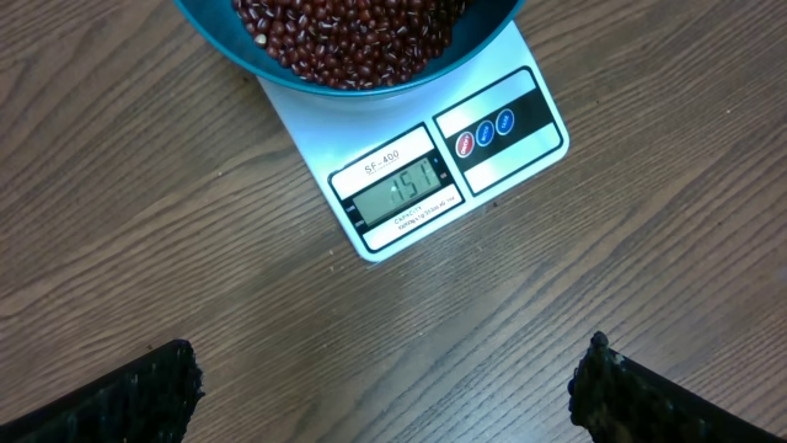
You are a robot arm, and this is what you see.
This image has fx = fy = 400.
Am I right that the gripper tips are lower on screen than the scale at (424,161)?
Yes.
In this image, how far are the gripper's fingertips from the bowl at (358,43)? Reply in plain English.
Approximately 6.6 inches.
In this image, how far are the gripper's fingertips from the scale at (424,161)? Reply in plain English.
Approximately 6.5 inches.
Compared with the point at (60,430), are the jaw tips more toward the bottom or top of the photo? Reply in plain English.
The jaw tips are closer to the top edge than the point at (60,430).
